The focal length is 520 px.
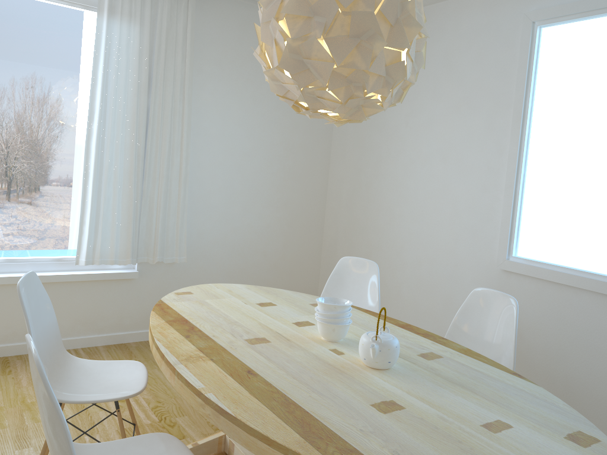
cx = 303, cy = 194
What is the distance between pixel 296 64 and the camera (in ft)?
5.69

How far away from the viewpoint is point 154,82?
378cm

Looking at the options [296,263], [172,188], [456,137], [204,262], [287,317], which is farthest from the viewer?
[296,263]

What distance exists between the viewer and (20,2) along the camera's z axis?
11.2 ft

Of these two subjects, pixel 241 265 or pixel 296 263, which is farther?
pixel 296 263

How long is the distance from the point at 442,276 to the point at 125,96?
256 cm

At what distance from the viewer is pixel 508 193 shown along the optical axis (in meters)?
3.23

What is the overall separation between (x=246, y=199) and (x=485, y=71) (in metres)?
2.09

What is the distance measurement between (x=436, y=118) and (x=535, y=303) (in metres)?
1.44

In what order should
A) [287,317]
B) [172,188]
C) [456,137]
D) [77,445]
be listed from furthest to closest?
[172,188] > [456,137] > [287,317] > [77,445]

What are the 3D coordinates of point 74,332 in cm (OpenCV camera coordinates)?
(-162, 97, 370)

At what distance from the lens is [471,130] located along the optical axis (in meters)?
3.54

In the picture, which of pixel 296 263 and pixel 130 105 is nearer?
pixel 130 105

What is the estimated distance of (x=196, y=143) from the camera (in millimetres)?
4085

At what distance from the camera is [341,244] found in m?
4.64

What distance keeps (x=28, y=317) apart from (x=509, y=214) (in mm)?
2632

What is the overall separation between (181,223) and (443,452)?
2.98m

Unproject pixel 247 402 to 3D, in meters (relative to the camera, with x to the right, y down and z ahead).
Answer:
(-0.16, 0.60, 1.51)

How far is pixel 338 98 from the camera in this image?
180cm

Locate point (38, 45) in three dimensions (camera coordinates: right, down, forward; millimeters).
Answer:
(-1765, -991, 3500)

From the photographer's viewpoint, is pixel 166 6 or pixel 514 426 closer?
pixel 514 426

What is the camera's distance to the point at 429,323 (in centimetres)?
376

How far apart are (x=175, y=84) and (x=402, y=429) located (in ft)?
10.2
